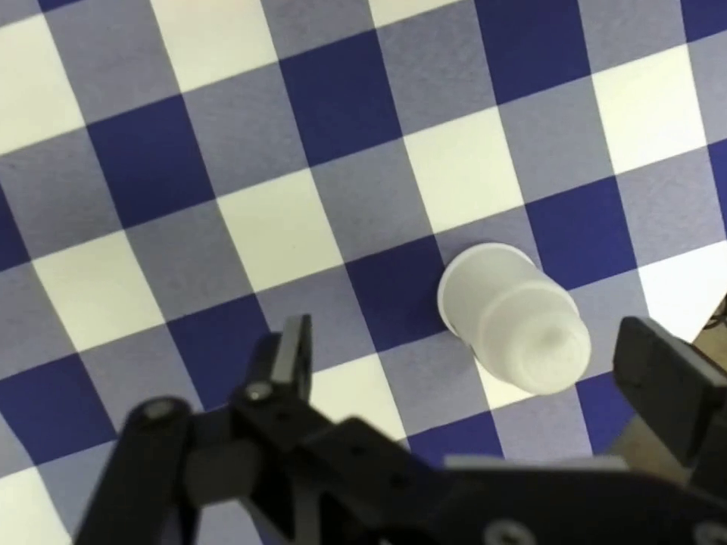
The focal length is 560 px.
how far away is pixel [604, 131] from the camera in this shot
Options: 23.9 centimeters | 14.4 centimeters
23.9 centimeters
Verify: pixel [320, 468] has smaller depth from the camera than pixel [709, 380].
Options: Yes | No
Yes
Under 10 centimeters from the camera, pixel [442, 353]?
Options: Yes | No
No
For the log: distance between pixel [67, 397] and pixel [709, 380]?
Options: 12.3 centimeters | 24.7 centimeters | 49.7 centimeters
24.7 centimeters
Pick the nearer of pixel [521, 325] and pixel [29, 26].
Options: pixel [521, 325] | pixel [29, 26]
pixel [521, 325]
